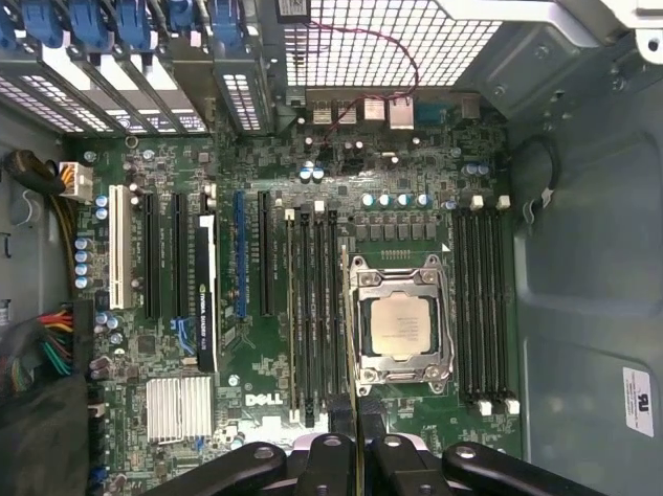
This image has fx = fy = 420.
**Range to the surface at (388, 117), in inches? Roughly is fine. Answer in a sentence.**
The camera is separated from the surface at (388, 117) by 11 inches.

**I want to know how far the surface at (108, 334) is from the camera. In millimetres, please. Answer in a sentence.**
The surface at (108, 334) lies at roughly 292 millimetres from the camera.

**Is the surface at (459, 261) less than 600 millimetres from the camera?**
Yes.

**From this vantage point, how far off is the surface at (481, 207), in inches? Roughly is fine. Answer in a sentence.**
Measured from the camera, the surface at (481, 207) is 12 inches away.

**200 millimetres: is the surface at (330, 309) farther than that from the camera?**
Yes.

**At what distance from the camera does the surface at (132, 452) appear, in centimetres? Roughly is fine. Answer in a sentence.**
Seen from the camera, the surface at (132, 452) lies at a depth of 29 centimetres.

